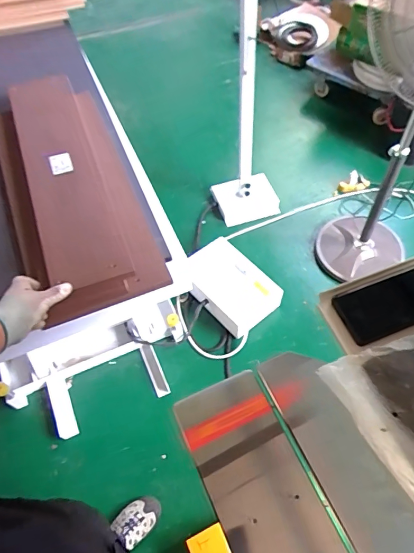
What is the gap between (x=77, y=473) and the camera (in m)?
1.470

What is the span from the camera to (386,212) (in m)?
1.969

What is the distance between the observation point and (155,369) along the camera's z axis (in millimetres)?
1663

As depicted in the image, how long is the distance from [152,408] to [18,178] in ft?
3.159

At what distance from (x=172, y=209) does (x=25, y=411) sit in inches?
46.21

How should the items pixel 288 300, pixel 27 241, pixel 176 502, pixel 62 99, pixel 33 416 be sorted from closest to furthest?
pixel 62 99 < pixel 27 241 < pixel 176 502 < pixel 33 416 < pixel 288 300

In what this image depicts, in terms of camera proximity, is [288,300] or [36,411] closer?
[36,411]

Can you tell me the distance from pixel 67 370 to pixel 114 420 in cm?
29.0

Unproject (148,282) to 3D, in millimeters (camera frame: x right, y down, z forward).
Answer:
(-112, 16, 790)

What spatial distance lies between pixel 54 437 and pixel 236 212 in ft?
4.537

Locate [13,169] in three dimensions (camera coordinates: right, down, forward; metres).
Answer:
(-0.519, -0.282, 1.162)

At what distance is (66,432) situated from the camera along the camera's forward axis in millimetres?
1553

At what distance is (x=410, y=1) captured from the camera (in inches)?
44.81

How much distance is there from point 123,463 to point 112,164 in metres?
1.082

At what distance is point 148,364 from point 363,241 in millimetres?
1191

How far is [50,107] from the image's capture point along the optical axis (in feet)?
3.755

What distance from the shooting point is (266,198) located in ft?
7.033

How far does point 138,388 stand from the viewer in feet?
5.415

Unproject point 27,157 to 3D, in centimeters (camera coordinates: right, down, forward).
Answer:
(-50.0, -32.9, 120.6)

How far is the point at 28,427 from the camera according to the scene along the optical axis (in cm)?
156.6

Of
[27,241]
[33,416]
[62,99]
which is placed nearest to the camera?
[62,99]

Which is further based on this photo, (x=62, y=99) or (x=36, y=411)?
(x=36, y=411)
